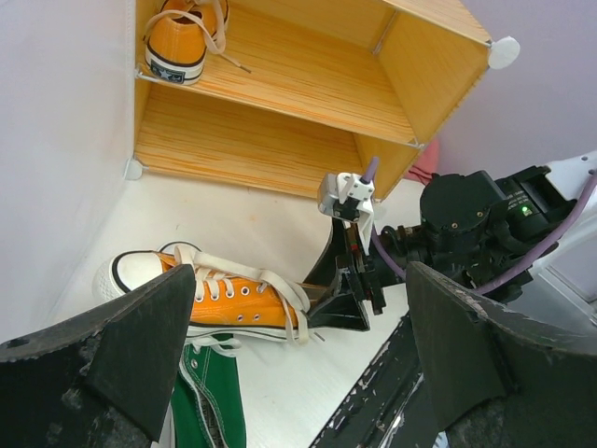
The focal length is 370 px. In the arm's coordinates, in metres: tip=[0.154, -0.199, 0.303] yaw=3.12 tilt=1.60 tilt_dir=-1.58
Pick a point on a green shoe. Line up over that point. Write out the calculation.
Green shoe: at (206, 401)
Spot straight below the gripper: (204, 414)
Offset right in the picture ≈ 0.001 m
Offset up in the picture ≈ 0.012 m
Picture right, in the arm's axes = (cos(yaw), sin(yaw)) = (cos(3.12), sin(3.12)) = (-1.000, 0.022)
Picture up, in the arm's axes = (-sin(yaw), cos(yaw)) = (-0.022, -1.000)
Move = offset right · picture right + offset up · picture up = 0.001 · (-1.000, 0.022) + 0.012 · (-0.022, -1.000) = (-0.001, -0.012) m
Goal = tip + move = (0.154, -0.199) + (-0.001, -0.012) = (0.153, -0.211) m
Distance to move = √((-0.001)² + (-0.012)²) = 0.012 m
Lined up already (within 0.02 m)? 0.012 < 0.02, so yes
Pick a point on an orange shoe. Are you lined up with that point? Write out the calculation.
Orange shoe: at (241, 299)
Spot straight below the gripper: (204, 414)
Offset right in the picture ≈ 0.014 m
Offset up in the picture ≈ 0.099 m
Picture right, in the arm's axes = (cos(yaw), sin(yaw)) = (cos(3.12), sin(3.12)) = (-1.000, 0.022)
Picture up, in the arm's axes = (-sin(yaw), cos(yaw)) = (-0.022, -1.000)
Move = offset right · picture right + offset up · picture up = 0.014 · (-1.000, 0.022) + 0.099 · (-0.022, -1.000) = (-0.016, -0.099) m
Goal = tip + move = (0.154, -0.199) + (-0.016, -0.099) = (0.138, -0.298) m
Distance to move = √((-0.016)² + (-0.099)²) = 0.100 m
Lined up (within 0.02 m)? 0.100 ≥ 0.02, so no
